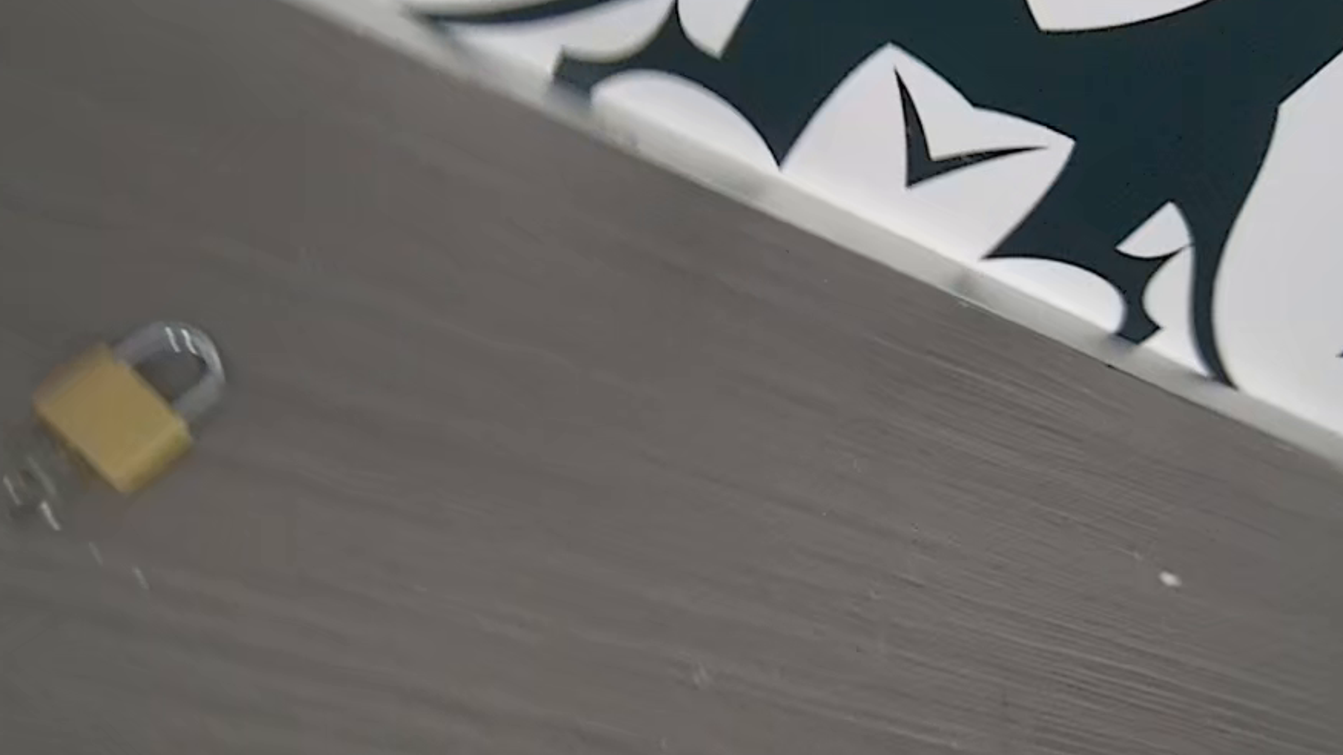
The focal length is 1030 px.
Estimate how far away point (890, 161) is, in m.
0.511
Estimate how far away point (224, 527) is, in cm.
32.9
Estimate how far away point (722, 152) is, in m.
0.515
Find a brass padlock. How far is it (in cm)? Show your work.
Position in the image: (114, 424)
Edges: (81, 354), (141, 487)
Apparent size = sqrt((141 - 81)^2 + (487 - 354)^2) = 146 px
Real size ≈ 4.5 cm
Distance from the camera = focal length * real size / apparent size = 1030 * 4.5 / 146 = 31.7 cm
